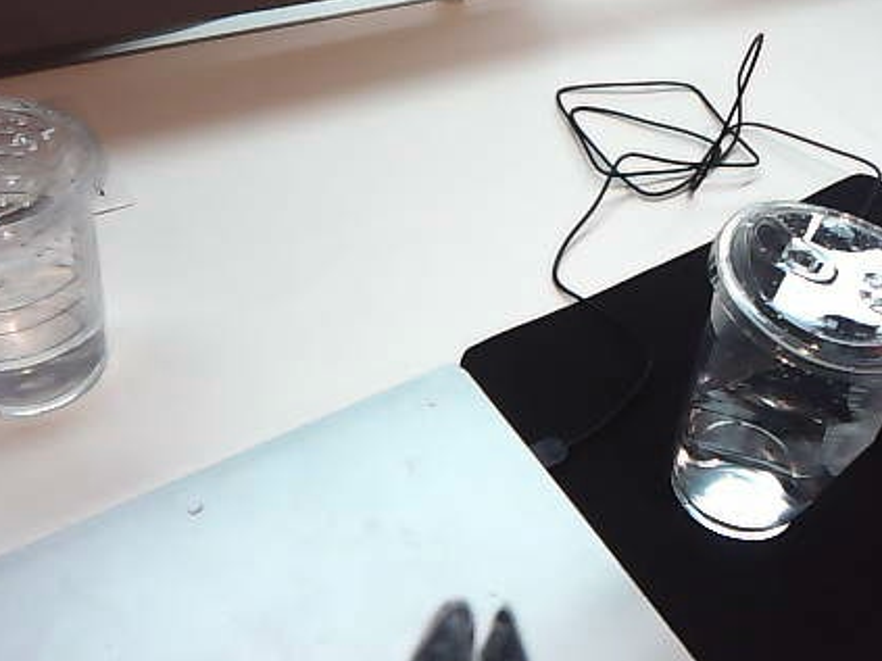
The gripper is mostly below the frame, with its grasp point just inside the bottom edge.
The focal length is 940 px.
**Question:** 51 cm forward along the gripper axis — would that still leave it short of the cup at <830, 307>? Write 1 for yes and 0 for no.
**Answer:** 0

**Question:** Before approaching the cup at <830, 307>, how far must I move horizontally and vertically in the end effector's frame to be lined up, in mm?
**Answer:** right: 104 mm; down: 108 mm

